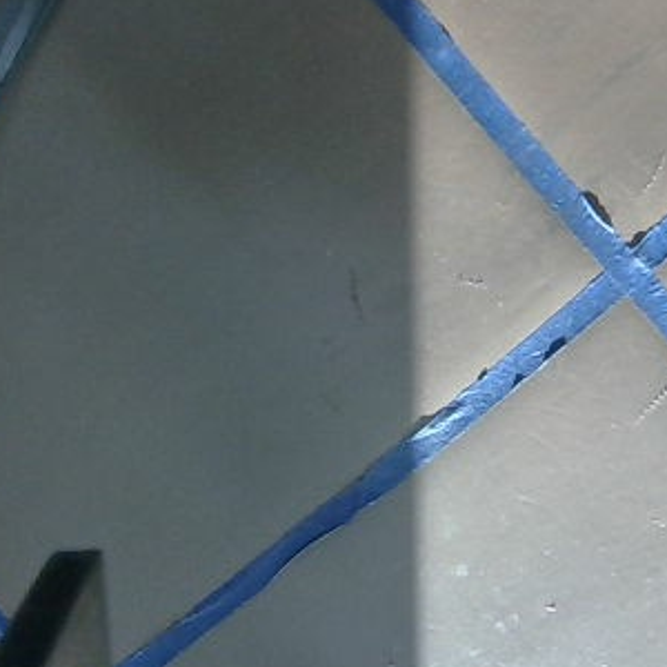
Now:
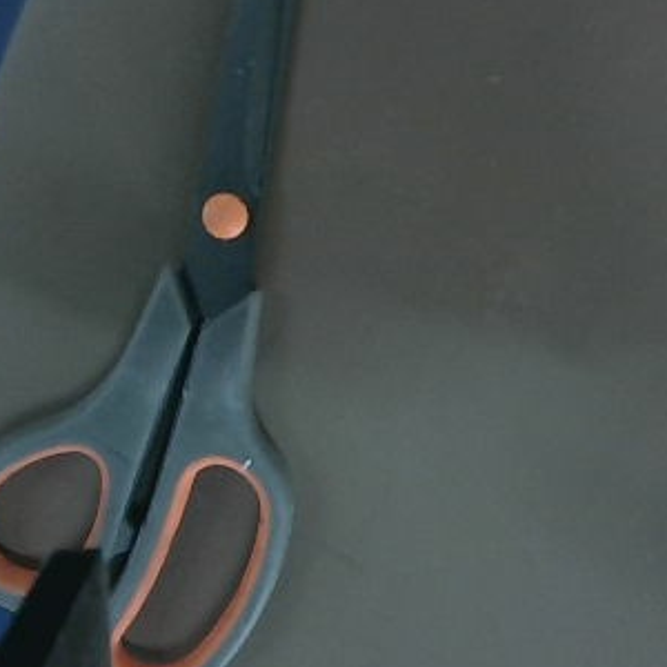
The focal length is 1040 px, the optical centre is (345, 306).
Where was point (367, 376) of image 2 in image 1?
[31, 247]
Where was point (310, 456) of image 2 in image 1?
out of view
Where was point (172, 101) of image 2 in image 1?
out of view
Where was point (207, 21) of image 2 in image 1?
out of view
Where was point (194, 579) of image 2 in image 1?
out of view
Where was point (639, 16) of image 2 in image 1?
[289, 81]
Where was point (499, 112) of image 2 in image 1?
[180, 105]
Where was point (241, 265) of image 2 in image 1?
out of view
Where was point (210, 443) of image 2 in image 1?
out of view
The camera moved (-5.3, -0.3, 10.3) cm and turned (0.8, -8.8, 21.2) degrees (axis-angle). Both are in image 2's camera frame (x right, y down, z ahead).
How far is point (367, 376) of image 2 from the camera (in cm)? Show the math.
Same point in image 1: (31, 247)
Lens distortion: small
Corrected for the turn = (31, 247) rotated by (-0.8, 8.8, -21.2) degrees = (198, 348)
Disparity in x = 198 - 367 = -169 px
Pixels from centre = 198 - 345 = -147 px
Depth = (focal length · move right - pixels from centre · move ahead) / disparity = (1040 · (-5.3) - (-147) · 10.3) / (-169) = (-5512 - (-1514.1)) / (-169) = -3997.9 / (-169) = 23.7 cm
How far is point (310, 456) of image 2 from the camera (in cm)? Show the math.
Same point in image 1: out of view, so can't triangulate
Depth by eye ≈ 24.1 cm
